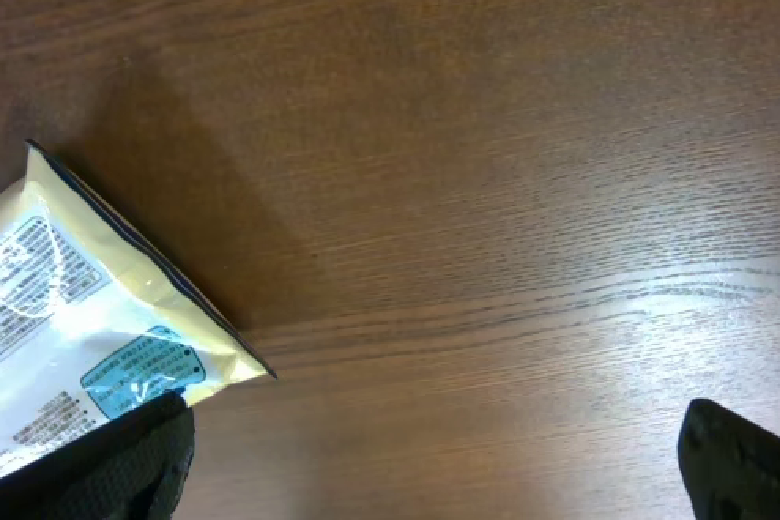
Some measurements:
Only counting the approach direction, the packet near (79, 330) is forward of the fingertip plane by 4.6 inches.
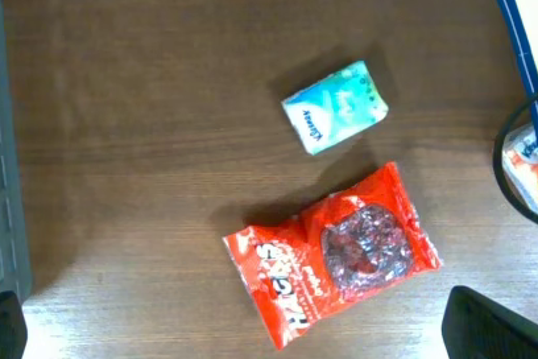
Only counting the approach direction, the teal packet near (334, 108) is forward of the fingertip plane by 10.6 inches.
